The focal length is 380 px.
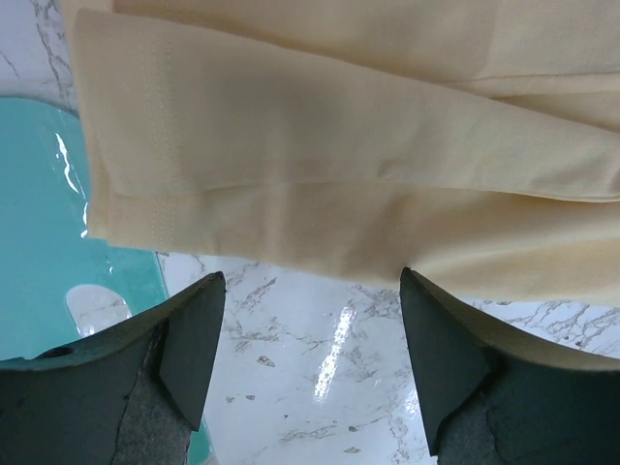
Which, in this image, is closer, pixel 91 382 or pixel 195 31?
pixel 91 382

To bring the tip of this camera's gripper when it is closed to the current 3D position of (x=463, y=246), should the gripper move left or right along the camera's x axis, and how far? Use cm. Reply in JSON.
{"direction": "right", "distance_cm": 5.9}

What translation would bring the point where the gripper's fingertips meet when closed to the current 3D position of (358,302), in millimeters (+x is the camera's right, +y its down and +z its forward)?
(23, 15, 34)

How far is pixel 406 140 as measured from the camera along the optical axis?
0.409ft

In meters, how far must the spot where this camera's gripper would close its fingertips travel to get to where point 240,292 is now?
0.046

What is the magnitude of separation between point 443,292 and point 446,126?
2.08 inches

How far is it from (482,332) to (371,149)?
0.222ft

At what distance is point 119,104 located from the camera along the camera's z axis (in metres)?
0.111

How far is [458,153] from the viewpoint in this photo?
12.7 cm

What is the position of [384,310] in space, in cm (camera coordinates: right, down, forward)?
(3.4, 3.8, 18.6)

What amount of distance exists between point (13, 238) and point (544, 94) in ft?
0.712

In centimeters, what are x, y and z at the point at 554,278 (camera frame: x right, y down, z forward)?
(10.1, 1.9, 15.8)

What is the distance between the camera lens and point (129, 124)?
0.115 metres

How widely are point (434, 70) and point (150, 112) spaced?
0.092m

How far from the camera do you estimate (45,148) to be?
141 mm

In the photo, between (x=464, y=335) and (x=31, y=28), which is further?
(x=31, y=28)

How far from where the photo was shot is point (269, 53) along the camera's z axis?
0.358ft

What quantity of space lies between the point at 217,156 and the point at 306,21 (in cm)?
5.2

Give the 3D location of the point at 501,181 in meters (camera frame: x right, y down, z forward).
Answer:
(0.066, -0.018, 0.133)

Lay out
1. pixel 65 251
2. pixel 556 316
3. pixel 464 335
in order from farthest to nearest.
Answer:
pixel 556 316 > pixel 65 251 > pixel 464 335

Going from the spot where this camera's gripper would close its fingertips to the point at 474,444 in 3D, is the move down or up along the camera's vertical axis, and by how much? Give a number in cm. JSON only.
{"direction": "down", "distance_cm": 2.7}

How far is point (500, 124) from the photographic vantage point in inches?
4.86

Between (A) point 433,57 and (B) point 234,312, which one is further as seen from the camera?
(B) point 234,312

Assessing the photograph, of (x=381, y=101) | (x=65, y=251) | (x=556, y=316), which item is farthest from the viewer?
(x=556, y=316)

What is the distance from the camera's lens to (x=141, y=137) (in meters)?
0.117

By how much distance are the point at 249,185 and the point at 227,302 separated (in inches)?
2.72

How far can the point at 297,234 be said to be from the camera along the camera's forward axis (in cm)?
15.3
